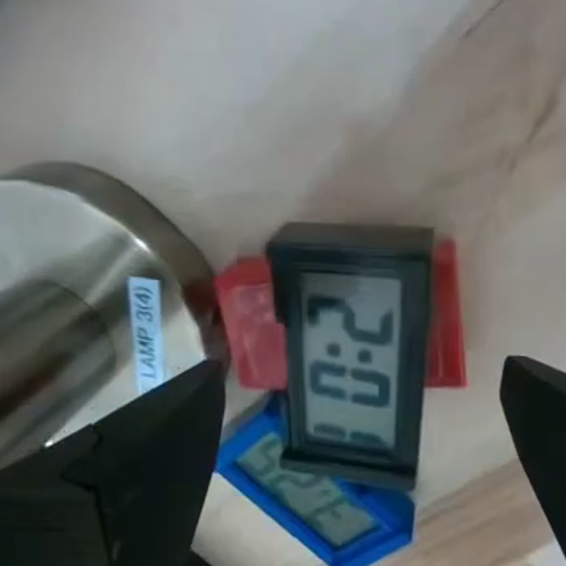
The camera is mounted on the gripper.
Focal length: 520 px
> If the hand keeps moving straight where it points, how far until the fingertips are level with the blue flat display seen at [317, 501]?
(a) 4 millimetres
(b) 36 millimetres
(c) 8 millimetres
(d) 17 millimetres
(b) 36 millimetres
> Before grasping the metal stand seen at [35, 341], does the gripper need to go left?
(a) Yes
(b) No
(a) Yes
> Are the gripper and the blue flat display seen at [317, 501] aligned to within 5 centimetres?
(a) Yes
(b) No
(b) No
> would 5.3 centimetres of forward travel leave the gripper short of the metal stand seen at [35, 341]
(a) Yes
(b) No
(b) No
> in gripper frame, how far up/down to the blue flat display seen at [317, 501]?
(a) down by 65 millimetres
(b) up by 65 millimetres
(a) down by 65 millimetres
